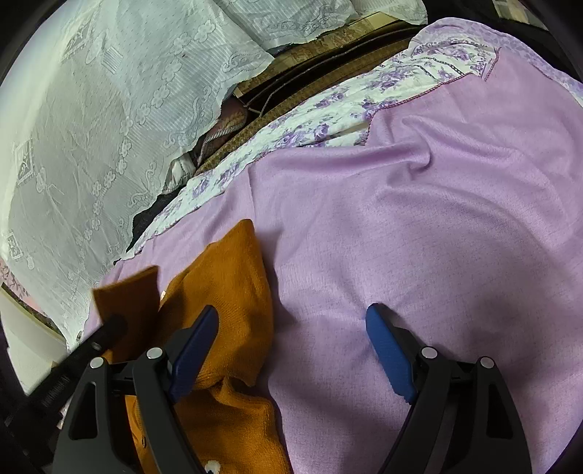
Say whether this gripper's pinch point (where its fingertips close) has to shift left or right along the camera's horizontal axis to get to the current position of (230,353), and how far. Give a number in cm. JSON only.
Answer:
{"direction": "left", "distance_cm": 3.5}

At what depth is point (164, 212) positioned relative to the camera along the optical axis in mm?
416

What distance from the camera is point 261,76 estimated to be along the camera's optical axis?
1.135 ft

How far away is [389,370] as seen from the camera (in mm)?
74

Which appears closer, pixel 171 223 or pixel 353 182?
pixel 353 182

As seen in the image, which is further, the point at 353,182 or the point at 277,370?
the point at 353,182

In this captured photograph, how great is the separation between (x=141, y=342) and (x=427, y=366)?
19.8 cm

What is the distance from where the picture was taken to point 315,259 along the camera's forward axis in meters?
0.140

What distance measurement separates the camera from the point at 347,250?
0.130 meters

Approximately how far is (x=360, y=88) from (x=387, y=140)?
0.432ft

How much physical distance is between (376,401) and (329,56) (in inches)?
20.86

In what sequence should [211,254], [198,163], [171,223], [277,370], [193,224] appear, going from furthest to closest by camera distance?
[198,163], [171,223], [193,224], [211,254], [277,370]

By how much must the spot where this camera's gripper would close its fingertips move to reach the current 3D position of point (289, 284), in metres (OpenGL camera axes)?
(-0.003, 0.013, -0.013)

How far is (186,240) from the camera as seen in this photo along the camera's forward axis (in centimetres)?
26.9

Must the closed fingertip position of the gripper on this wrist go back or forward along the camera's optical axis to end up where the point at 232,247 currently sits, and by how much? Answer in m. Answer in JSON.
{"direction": "forward", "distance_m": 0.029}

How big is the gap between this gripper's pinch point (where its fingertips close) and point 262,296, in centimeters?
2.2

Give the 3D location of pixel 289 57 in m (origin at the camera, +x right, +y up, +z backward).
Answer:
(-0.007, 0.379, -0.326)

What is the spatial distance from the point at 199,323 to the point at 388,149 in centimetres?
16.2

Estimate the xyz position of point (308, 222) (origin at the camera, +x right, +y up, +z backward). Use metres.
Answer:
(0.011, 0.018, -0.163)

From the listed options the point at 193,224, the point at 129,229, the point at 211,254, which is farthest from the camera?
the point at 129,229

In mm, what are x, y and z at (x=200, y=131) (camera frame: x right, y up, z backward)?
(-196, 247, -401)

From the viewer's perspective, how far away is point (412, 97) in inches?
5.84

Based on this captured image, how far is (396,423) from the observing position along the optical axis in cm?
6.7

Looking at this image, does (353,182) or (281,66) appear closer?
(353,182)

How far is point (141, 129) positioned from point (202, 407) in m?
0.537

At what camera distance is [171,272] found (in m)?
0.256

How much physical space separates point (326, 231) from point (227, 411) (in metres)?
0.129
